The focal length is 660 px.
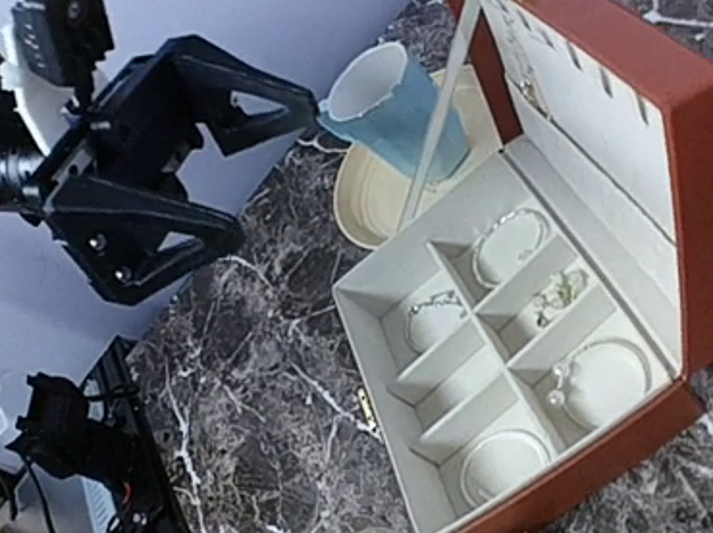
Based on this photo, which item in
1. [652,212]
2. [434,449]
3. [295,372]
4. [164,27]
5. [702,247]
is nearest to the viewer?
[702,247]

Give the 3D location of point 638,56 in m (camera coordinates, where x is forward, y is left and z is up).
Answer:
(0.206, -0.098, 0.071)

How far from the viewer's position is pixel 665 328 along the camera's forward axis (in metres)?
0.319

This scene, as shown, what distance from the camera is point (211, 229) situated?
0.248 m

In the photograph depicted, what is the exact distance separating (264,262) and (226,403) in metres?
0.159

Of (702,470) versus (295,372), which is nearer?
(702,470)

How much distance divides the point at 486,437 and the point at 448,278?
118mm

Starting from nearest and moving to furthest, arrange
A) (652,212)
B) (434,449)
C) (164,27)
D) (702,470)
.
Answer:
(652,212) < (702,470) < (434,449) < (164,27)

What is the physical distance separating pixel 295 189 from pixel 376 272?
25.9cm

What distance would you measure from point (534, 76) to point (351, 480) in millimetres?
315

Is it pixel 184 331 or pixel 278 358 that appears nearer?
pixel 278 358

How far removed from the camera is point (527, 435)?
0.401 m

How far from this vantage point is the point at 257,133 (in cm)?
32.4

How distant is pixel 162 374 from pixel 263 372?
0.176 m

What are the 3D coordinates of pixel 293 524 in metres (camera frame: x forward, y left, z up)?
(0.495, 0.048, -0.205)

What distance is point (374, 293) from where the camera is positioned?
51.8 centimetres

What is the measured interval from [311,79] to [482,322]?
0.495 metres

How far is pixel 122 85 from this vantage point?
288 millimetres

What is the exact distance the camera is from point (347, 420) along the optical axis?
515 mm

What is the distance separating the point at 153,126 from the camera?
0.303 metres

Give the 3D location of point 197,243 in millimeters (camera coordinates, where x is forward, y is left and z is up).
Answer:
(264, 65, 9)

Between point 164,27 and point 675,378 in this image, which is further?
point 164,27

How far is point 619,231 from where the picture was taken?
1.149ft
